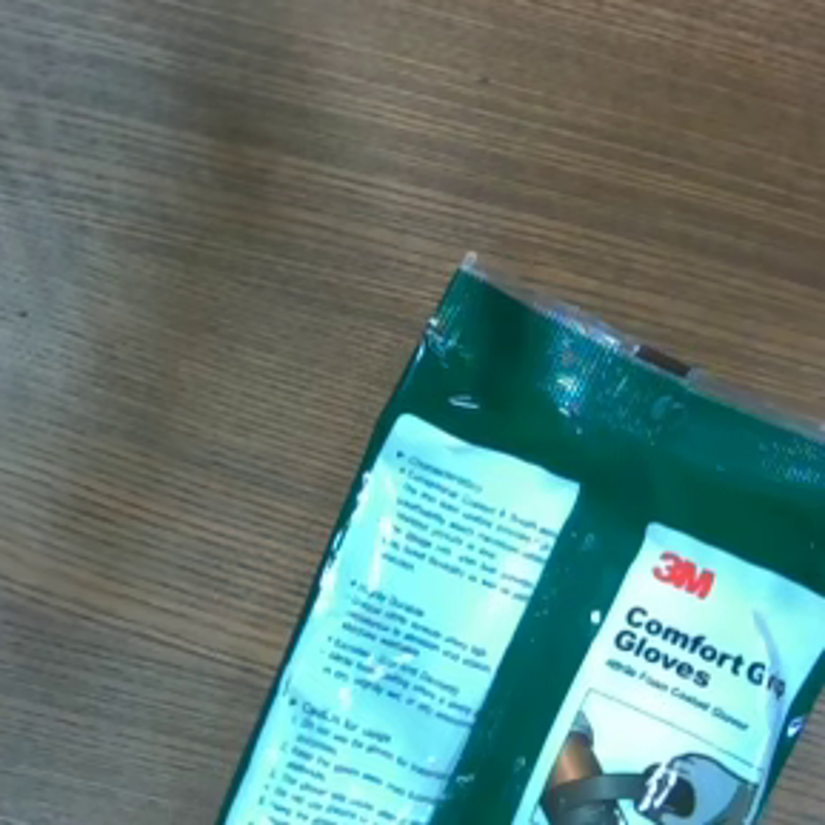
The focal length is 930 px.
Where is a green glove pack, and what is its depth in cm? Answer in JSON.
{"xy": [595, 635], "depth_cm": 24.0}
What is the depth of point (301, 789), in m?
0.234
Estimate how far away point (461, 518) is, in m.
0.240
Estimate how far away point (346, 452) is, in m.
0.254
